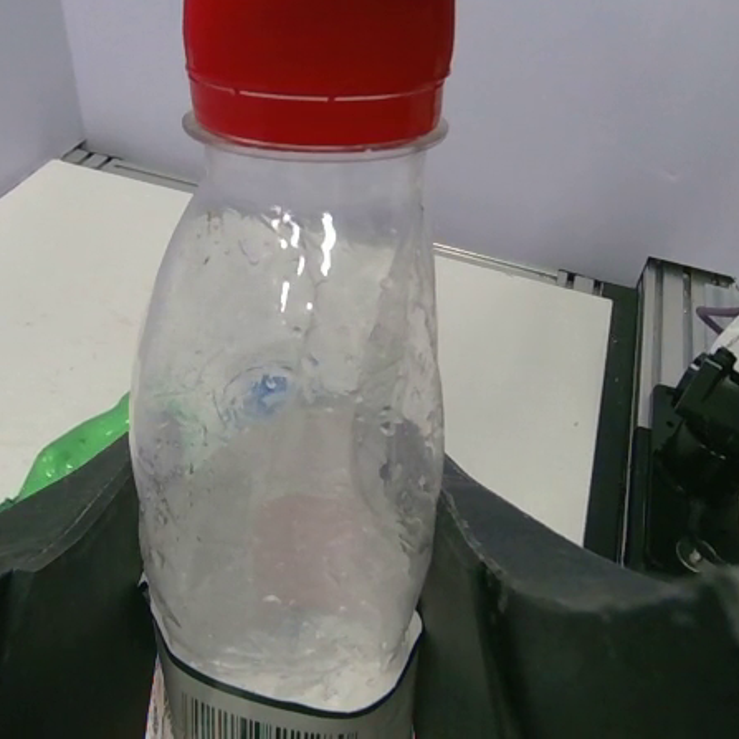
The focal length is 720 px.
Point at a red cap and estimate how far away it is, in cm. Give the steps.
Location: (316, 32)
Edges: (187, 50), (452, 50)
Size in the image = 452 - 187 = 265 px
Real size ≈ 2.9 cm
Depth = focal length · real size / size in the image = 720 · 2.9 / 265 = 7.9 cm
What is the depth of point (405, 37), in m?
0.075
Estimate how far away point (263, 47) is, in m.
0.074
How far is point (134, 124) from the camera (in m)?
0.938
